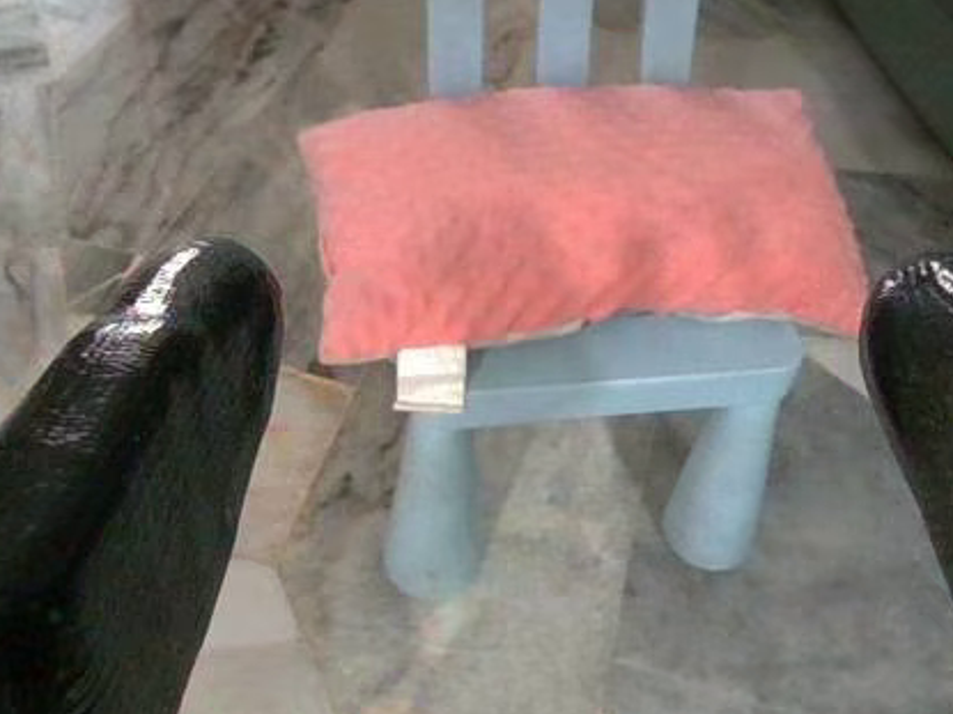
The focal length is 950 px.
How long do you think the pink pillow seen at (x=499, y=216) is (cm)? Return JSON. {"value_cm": 39.3}
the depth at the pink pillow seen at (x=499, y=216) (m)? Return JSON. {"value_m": 0.665}
